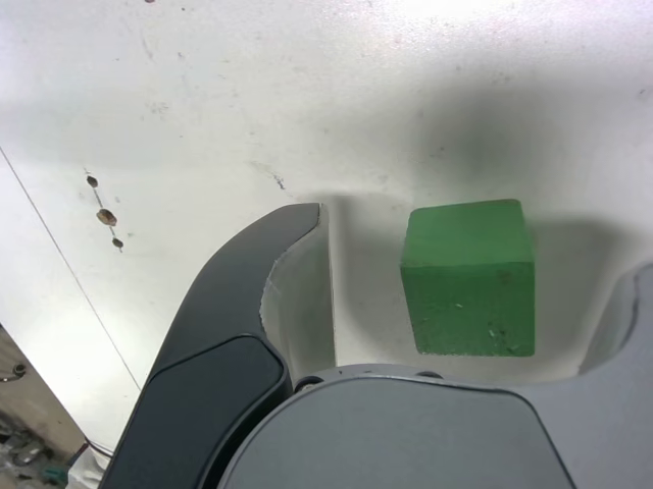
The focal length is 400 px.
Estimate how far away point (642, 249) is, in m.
0.142
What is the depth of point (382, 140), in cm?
14.7
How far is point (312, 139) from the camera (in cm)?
15.4
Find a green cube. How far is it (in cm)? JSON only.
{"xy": [468, 274], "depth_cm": 12.0}
